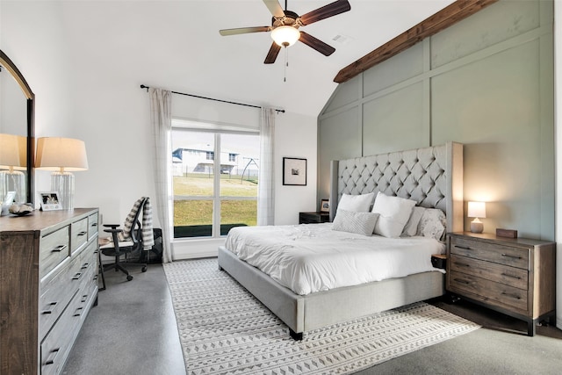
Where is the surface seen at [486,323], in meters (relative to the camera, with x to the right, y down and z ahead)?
(1.86, 1.23, 2.54)

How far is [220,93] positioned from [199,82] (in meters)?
0.40

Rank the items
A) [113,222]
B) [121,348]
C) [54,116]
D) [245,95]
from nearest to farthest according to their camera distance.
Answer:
1. [121,348]
2. [54,116]
3. [113,222]
4. [245,95]

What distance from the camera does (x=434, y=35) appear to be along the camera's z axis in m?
3.65

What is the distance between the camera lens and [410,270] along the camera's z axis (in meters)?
2.75

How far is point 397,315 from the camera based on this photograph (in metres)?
2.69

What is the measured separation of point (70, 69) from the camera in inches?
154

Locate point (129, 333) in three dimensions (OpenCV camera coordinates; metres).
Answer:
(-1.26, 1.22, 2.34)

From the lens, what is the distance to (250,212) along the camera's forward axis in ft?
18.2

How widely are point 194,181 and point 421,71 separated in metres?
3.97

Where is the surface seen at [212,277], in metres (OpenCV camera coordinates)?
(-0.94, 1.23, 3.81)

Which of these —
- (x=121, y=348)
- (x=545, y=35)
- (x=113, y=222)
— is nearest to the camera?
(x=121, y=348)

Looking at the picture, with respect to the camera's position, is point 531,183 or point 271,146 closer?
point 531,183

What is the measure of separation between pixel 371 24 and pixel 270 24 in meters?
1.41

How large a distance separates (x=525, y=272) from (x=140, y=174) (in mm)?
4887

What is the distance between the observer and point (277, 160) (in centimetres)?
555

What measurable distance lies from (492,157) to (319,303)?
2.45m

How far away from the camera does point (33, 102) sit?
8.46 feet

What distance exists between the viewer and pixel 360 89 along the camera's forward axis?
4.85 meters

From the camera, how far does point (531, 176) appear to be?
2695mm

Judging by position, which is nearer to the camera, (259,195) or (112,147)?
(112,147)

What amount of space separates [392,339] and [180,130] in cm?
441
